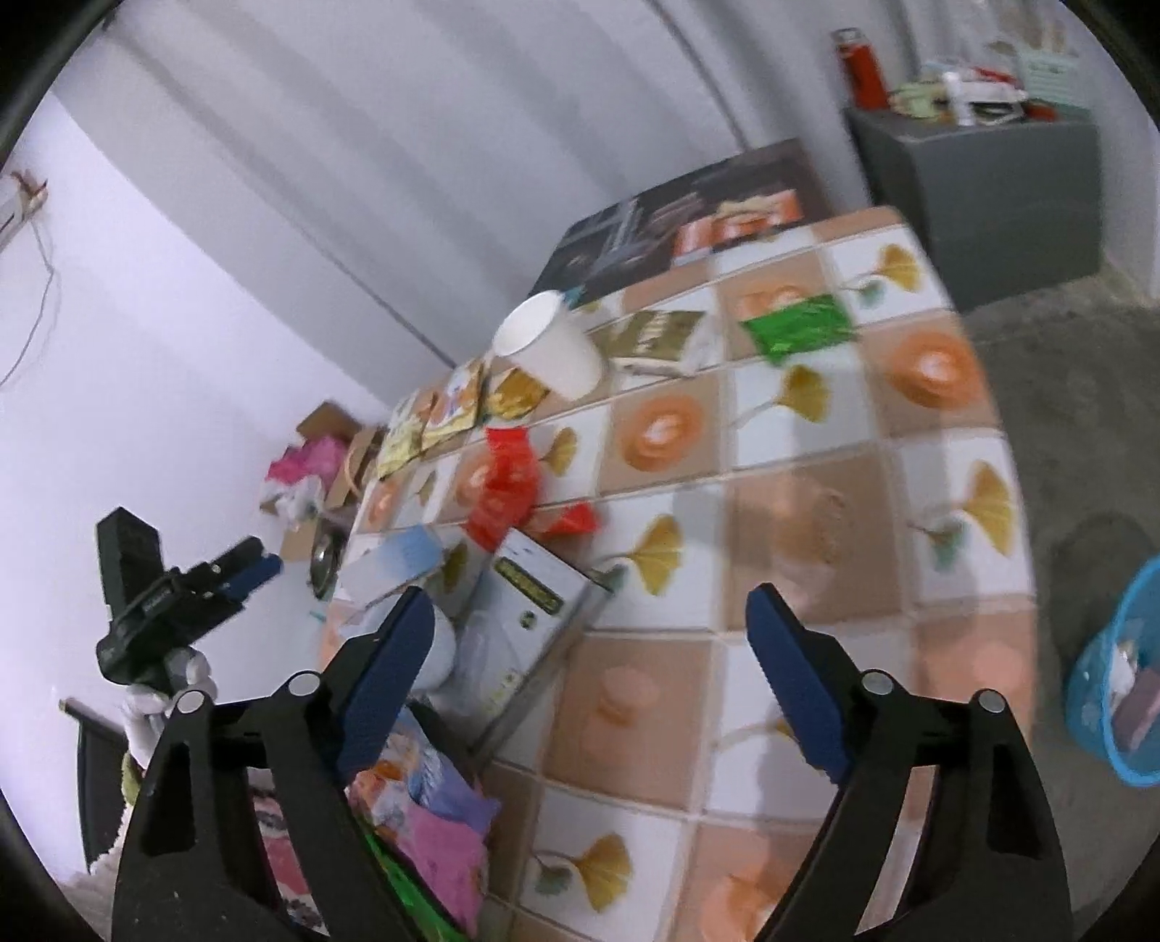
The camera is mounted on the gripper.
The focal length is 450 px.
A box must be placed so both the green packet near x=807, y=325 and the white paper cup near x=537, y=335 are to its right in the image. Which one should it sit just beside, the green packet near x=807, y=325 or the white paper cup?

the white paper cup

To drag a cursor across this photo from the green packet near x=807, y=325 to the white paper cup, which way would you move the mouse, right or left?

left

